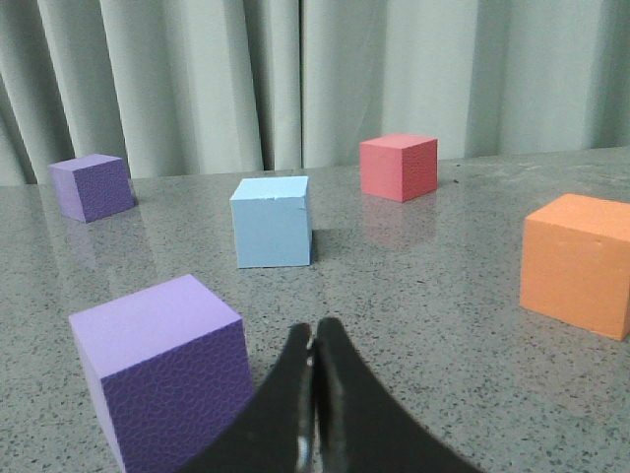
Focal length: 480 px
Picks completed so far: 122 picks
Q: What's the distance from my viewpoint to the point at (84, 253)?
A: 45.7 cm
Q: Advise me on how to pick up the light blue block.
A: Grip it squarely on two opposite side faces and lift it straight up.
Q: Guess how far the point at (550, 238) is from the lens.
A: 28.8 cm
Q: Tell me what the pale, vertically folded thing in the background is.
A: It looks like a light gray curtain.
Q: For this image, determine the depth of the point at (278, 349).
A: 29.4 cm
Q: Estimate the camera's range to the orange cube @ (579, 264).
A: 28.0 cm
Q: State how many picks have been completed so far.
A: 122 picks
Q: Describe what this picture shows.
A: Several colored cubes sit spread out on a speckled gray surface in front of a pale curtain, with a dark gripper tip visible at the bottom.
